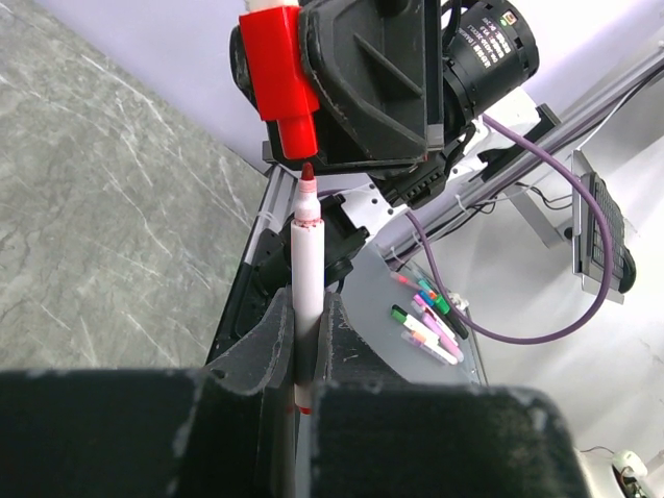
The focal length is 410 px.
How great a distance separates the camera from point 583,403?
133.5 cm

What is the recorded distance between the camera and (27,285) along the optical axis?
33.0 cm

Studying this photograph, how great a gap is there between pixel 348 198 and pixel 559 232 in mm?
493

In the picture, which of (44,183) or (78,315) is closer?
(78,315)

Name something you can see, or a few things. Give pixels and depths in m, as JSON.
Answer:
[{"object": "pen", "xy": [308, 270], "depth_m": 0.111}, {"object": "red cap", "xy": [283, 77], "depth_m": 0.091}]

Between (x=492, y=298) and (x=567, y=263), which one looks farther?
(x=492, y=298)

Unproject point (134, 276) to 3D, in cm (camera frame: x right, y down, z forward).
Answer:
(-19.6, 2.8, 40.4)

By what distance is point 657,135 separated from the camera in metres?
0.77

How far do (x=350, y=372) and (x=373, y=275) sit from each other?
2.222 ft

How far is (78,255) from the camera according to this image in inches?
14.79

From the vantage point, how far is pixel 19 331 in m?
0.31

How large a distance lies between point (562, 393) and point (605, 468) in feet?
1.90

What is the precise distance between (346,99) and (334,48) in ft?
0.04

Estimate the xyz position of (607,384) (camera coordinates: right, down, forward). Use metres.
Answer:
(0.866, 0.429, 1.269)

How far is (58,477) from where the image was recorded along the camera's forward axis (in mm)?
29

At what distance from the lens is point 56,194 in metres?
0.40

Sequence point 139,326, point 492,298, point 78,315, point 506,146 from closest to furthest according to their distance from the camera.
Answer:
point 78,315 < point 139,326 < point 506,146 < point 492,298

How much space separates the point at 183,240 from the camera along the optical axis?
48.0 cm
